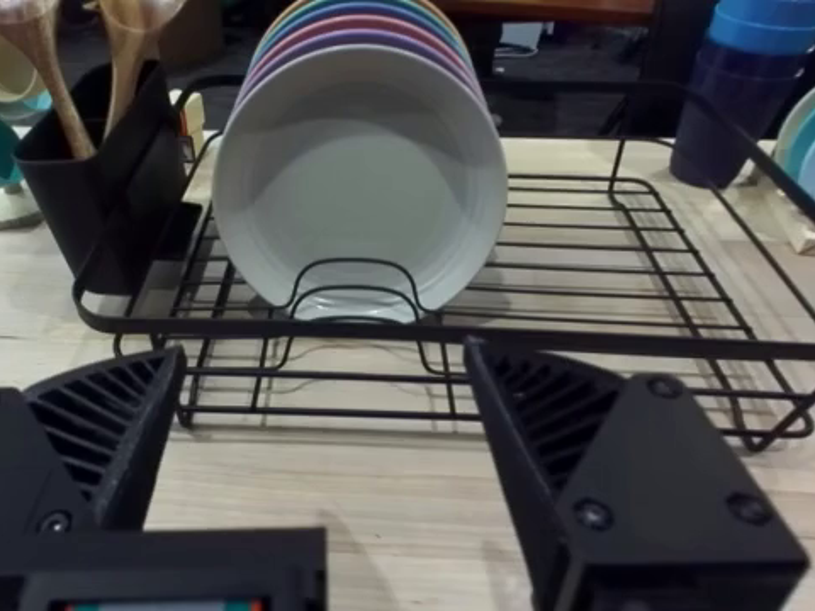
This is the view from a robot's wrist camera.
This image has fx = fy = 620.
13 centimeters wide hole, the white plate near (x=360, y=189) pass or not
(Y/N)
N.
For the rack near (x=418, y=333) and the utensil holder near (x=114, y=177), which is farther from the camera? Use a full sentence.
Measured from the camera, the farther of the rack near (x=418, y=333) and the utensil holder near (x=114, y=177) is the utensil holder.
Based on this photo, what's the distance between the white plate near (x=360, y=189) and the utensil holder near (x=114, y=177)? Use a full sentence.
The Euclidean distance from the white plate near (x=360, y=189) to the utensil holder near (x=114, y=177) measures 15 centimeters.
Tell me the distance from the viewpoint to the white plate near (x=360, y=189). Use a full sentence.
The estimated depth of the white plate near (x=360, y=189) from the camera is 38 centimeters.
